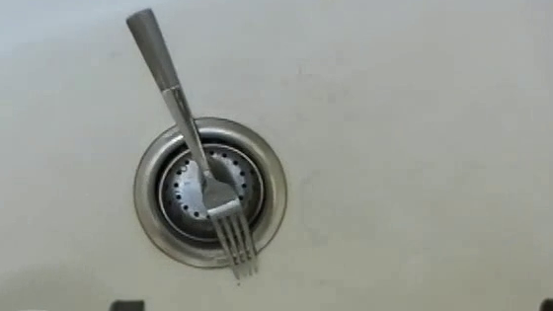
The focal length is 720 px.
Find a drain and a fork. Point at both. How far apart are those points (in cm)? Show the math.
Drain: pixel (243, 159), depth ~ 53.1 cm
Fork: pixel (221, 198), depth ~ 54.0 cm
Difference in the image plane ~ 3.3 cm
Depth difference = 54.0 - 53.1 = 0.9 cm
Straight-line distance = sqrt(difference in the image plane**2 + depth difference**2) = sqrt(3.3**2 + 0.9**2) = 3.4 cm
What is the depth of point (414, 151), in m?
0.511
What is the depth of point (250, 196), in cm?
53.7
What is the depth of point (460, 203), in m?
0.514
